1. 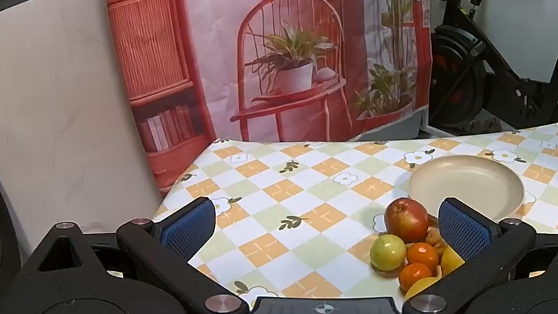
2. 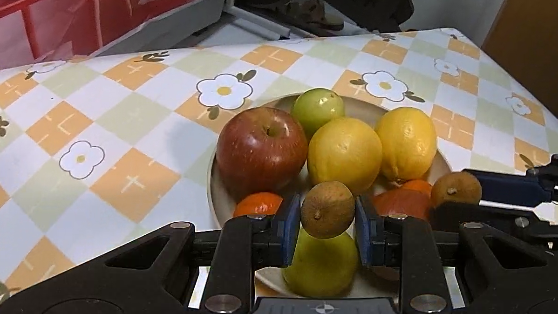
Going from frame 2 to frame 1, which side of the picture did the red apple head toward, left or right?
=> Right
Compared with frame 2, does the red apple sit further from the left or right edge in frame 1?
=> Left
